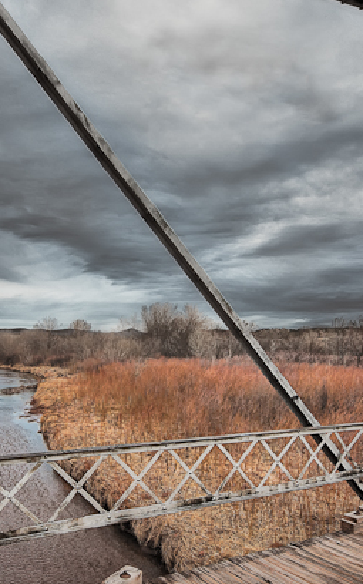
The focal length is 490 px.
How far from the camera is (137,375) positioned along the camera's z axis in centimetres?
1745

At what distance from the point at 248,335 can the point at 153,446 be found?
147cm

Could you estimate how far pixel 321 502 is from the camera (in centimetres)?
927

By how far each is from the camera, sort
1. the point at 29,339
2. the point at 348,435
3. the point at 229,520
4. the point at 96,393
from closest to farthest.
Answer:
the point at 229,520 < the point at 348,435 < the point at 96,393 < the point at 29,339

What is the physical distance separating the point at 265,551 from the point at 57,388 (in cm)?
1909

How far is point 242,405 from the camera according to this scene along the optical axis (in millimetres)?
14452

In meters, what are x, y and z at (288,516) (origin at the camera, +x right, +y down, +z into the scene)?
(1.85, 3.97, 8.78)

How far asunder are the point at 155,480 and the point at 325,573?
6322 millimetres

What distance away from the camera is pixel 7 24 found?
420 centimetres

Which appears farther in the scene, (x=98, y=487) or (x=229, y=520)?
(x=98, y=487)

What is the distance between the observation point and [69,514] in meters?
10.5

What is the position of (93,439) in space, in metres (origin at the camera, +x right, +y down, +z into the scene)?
(-2.46, 4.06, 13.21)

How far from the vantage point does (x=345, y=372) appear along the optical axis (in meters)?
16.0

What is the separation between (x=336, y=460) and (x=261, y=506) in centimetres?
372

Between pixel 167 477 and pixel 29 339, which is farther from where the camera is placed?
pixel 29 339

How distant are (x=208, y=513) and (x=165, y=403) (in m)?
4.80

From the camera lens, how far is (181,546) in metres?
8.20

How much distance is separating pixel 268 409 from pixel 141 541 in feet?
20.4

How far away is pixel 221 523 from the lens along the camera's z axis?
8.83 m

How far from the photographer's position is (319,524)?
28.1 ft

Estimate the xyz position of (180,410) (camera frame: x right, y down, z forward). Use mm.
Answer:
(-89, 3338, 13625)

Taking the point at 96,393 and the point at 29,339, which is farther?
the point at 29,339

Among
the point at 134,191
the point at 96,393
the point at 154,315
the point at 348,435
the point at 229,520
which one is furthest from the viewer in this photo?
the point at 154,315
